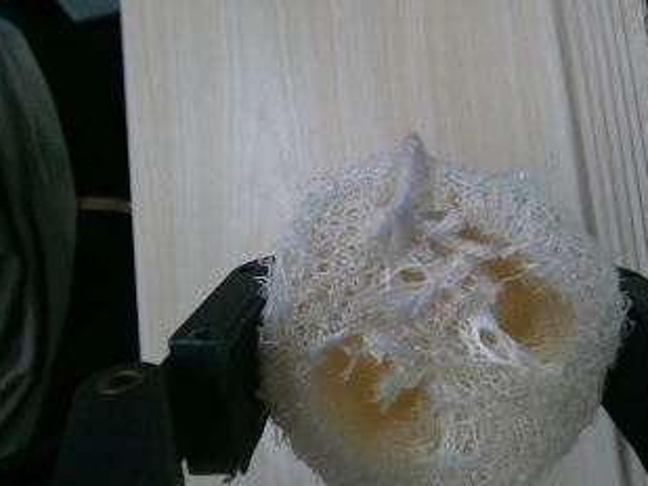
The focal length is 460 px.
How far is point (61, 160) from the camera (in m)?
0.320
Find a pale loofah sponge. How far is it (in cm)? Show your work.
Location: (443, 315)
Opposite edges: (272, 274), (596, 401)
Apparent span = sqrt((596 - 272)^2 + (401 - 274)^2) = 348 px
Physical span: about 4.9 cm
Depth = focal length * physical span / apparent span = 460 * 4.9 / 348 = 6.5 cm
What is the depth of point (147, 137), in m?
0.220
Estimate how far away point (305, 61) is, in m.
0.214
